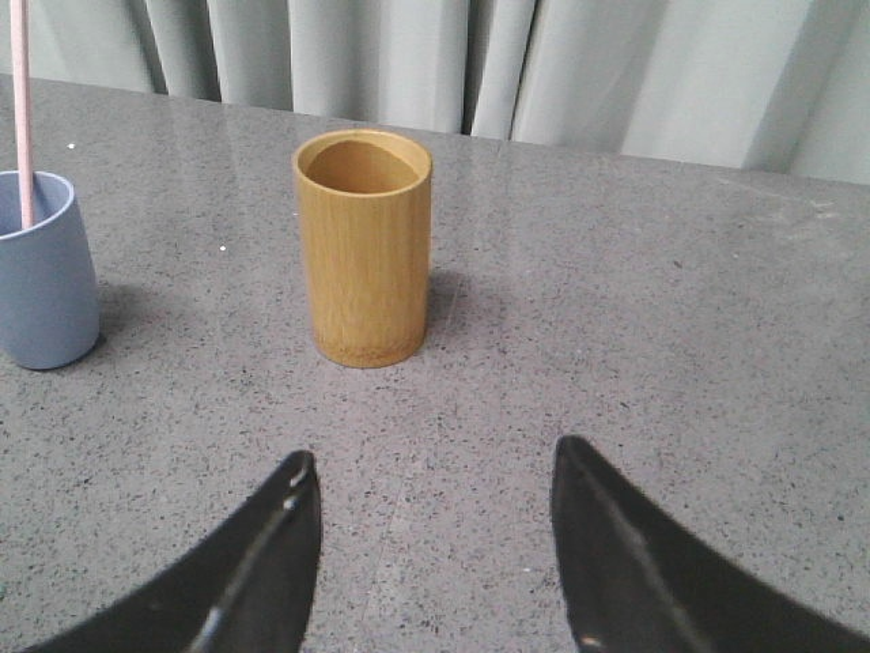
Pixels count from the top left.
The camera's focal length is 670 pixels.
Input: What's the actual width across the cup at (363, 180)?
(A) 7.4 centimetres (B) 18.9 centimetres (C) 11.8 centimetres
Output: (A) 7.4 centimetres
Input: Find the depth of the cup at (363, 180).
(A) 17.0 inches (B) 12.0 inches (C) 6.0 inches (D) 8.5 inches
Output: (A) 17.0 inches
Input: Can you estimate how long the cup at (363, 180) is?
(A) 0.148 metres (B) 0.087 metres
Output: (A) 0.148 metres
